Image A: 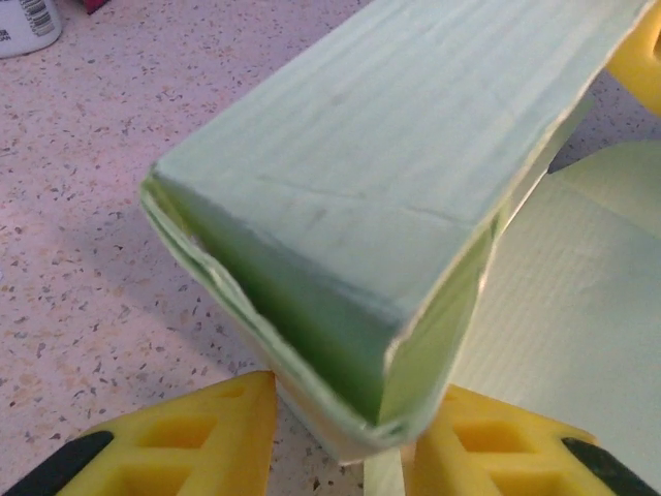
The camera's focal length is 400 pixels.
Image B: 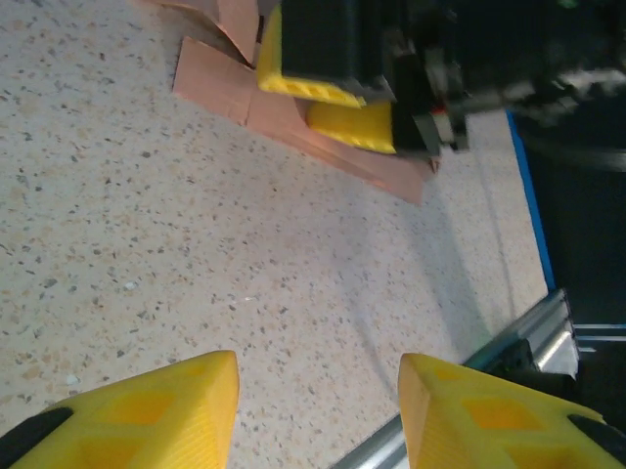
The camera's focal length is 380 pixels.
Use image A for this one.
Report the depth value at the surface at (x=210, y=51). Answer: 8.7 inches
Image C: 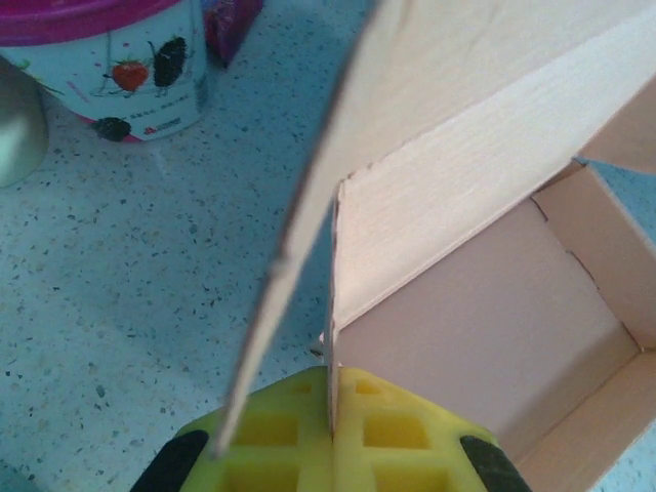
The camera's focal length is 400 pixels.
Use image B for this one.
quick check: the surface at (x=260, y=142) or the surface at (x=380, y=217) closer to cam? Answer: the surface at (x=260, y=142)
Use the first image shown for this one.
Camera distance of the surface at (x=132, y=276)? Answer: 5.8 inches
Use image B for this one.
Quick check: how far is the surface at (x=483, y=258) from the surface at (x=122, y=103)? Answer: 14.9 inches
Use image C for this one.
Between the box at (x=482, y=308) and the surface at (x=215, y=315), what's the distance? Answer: 5.2 inches
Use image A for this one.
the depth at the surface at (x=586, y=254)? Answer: 6.8 inches
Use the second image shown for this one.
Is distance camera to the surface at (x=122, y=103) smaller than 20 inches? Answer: yep
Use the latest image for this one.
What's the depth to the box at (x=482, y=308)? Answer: 8.0 inches
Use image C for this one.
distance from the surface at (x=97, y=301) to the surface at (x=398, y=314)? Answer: 5.7 inches
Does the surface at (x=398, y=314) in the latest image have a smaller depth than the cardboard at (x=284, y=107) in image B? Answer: yep
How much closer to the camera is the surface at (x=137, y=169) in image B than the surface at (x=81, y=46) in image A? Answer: 1.4 inches
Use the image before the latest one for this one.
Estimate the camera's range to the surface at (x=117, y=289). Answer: 6.4 inches
